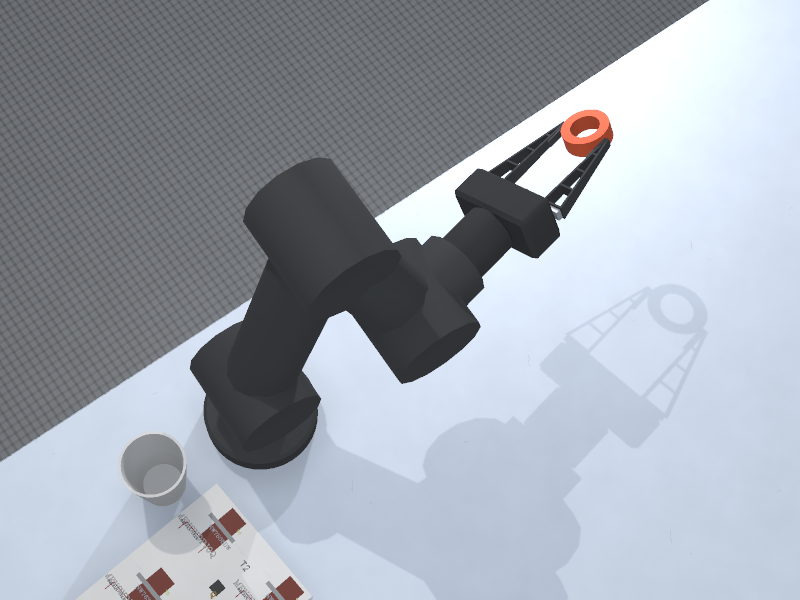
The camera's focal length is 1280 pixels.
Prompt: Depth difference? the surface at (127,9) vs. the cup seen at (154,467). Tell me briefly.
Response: Around 3.2 feet deeper.

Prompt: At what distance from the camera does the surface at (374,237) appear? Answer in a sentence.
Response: The camera is 3.6 feet from the surface at (374,237).

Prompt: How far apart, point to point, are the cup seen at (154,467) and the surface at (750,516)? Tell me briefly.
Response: Roughly 2.3 feet in a straight line.

